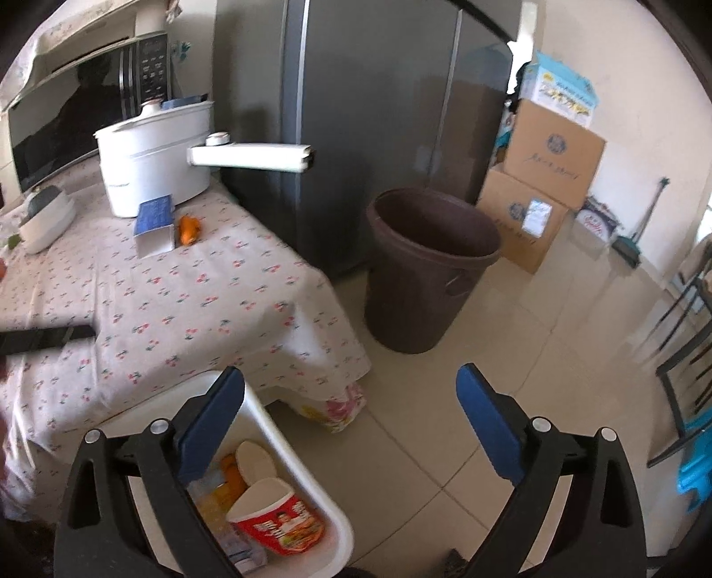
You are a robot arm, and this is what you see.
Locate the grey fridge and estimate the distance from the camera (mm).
(x=356, y=111), 427 millimeters
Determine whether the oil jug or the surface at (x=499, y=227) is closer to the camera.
This image doesn't seem to have an oil jug in it.
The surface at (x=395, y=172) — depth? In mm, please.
It's about 607 millimeters away.
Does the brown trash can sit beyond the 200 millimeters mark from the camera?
Yes.
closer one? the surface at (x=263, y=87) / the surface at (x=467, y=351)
It looks like the surface at (x=263, y=87) is nearer.
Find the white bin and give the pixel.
(x=307, y=484)
